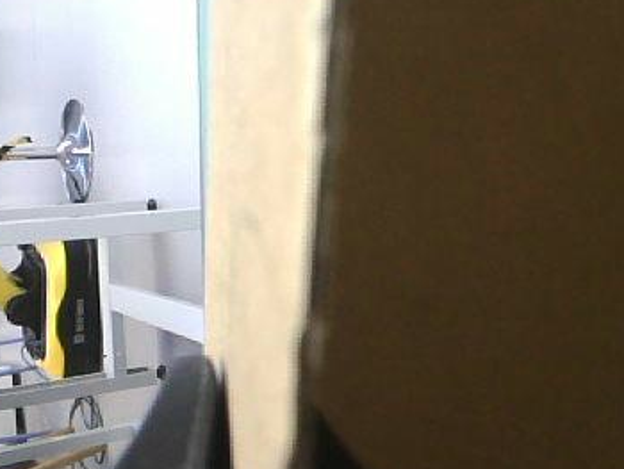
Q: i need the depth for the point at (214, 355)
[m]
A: It's about 0.117 m away.
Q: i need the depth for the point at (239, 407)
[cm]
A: The depth is 10.3 cm.
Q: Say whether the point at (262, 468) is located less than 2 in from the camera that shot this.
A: No
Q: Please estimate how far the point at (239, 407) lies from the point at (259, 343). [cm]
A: Approximately 1.5 cm.
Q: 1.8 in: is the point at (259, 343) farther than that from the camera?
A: Yes
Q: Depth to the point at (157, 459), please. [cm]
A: Roughly 8.9 cm.
